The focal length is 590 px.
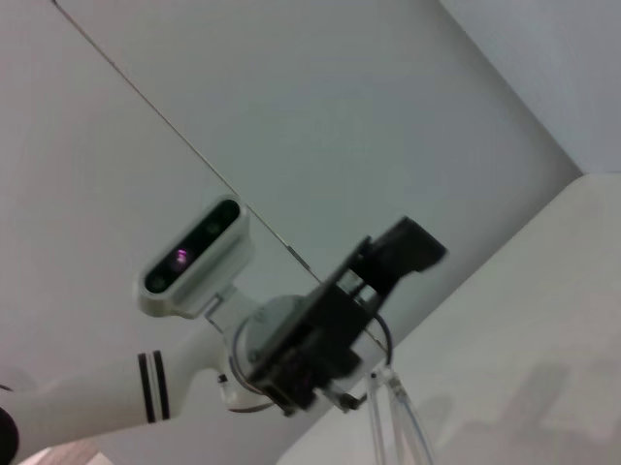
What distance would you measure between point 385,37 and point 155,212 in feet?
1.204

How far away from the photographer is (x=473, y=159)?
795 millimetres

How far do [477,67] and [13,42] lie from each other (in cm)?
56.8

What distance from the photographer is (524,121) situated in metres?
0.801

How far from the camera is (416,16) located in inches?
29.94

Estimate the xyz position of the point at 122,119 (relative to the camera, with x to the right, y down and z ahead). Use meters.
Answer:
(-0.234, -0.138, 0.712)

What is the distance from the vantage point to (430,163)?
786 millimetres

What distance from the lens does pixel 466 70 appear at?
78.0cm

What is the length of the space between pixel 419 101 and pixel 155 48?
0.337 metres

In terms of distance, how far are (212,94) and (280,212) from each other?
169 mm

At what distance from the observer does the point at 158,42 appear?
0.706 m

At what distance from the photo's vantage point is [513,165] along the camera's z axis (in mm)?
805

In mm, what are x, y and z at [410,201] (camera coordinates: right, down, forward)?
(126, -43, 786)

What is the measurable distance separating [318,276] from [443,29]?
1.185 ft

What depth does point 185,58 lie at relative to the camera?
0.717 metres

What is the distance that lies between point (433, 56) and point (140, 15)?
0.367 m

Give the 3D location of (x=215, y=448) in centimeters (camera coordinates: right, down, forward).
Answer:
(-13.2, 28.1, 77.4)

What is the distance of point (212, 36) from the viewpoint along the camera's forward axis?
719 mm
